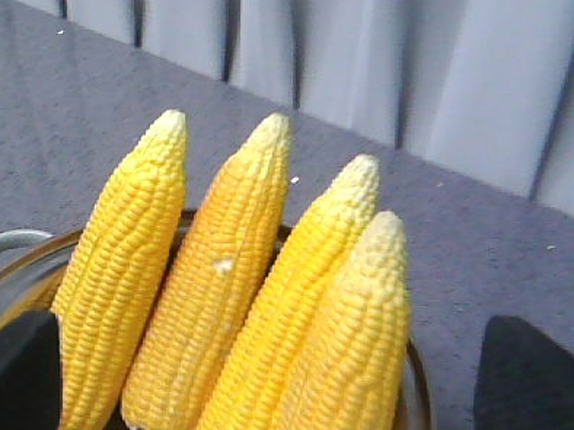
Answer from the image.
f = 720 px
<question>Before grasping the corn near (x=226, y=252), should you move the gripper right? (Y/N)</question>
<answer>N</answer>
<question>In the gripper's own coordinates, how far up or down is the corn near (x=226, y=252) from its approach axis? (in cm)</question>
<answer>9.1 cm down</answer>
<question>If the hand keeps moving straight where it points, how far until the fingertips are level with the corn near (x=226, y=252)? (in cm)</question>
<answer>22.7 cm</answer>
